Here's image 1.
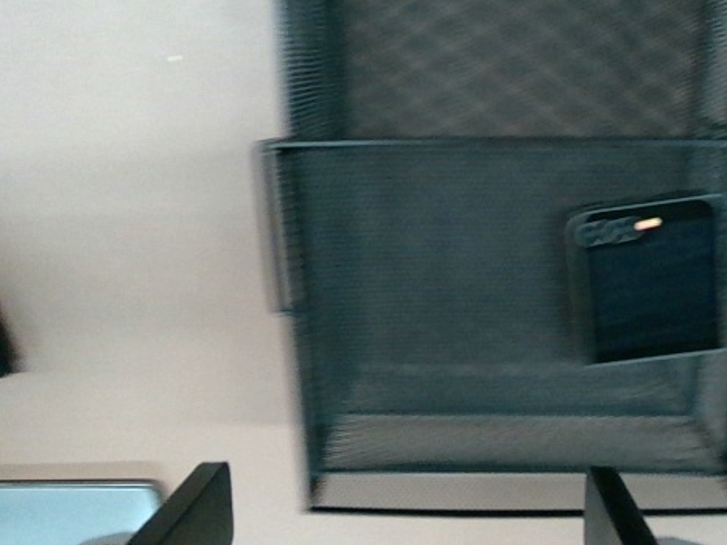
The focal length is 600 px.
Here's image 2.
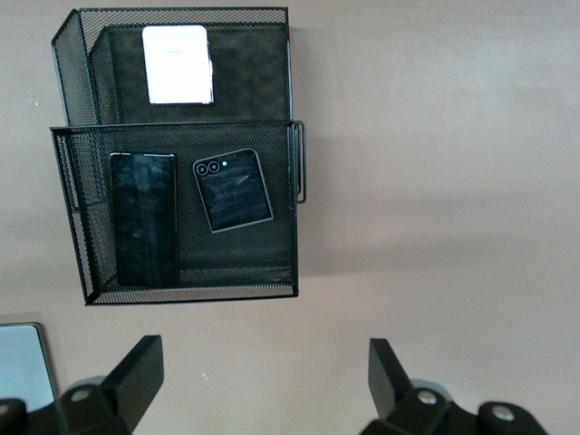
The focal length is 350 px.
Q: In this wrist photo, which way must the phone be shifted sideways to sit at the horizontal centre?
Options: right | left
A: right
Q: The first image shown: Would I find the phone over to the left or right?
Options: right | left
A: right
